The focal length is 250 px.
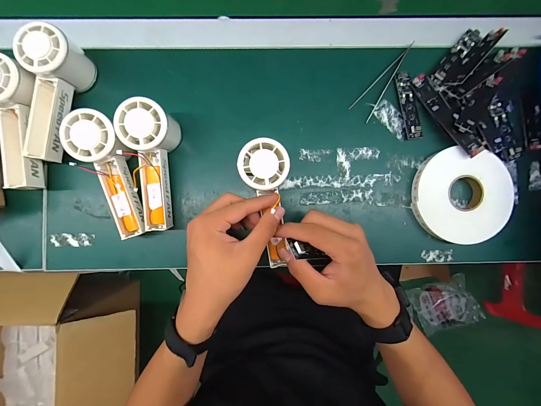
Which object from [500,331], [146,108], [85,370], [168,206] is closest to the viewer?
[146,108]

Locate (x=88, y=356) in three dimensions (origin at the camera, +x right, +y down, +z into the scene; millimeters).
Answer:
(-489, 414, 661)

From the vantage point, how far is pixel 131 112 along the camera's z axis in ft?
0.881

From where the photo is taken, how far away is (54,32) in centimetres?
27.5

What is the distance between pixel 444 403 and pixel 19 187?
0.564 meters

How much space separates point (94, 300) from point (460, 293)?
56.45 inches

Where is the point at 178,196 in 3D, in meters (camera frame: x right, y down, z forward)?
(-0.124, -0.008, 0.333)

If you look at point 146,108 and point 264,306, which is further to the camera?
point 264,306

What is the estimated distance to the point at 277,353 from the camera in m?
0.413

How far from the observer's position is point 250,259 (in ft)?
0.818

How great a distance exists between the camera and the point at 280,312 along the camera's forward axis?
0.482m

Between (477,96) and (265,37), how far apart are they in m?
0.293

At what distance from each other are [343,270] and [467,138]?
0.806 ft

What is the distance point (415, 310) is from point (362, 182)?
104.4 centimetres

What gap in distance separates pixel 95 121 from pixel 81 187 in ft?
0.351

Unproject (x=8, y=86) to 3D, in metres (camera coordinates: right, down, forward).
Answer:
(-0.292, -0.130, 0.274)

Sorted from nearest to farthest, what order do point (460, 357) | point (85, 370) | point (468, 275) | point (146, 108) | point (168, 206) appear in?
point (146, 108) < point (168, 206) < point (85, 370) < point (468, 275) < point (460, 357)

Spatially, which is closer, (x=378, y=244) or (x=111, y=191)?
(x=111, y=191)

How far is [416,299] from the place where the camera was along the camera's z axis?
3.625 ft

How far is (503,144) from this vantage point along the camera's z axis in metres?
0.320

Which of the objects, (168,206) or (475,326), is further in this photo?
(475,326)

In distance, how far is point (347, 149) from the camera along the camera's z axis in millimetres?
334

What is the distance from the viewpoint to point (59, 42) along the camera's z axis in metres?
0.273
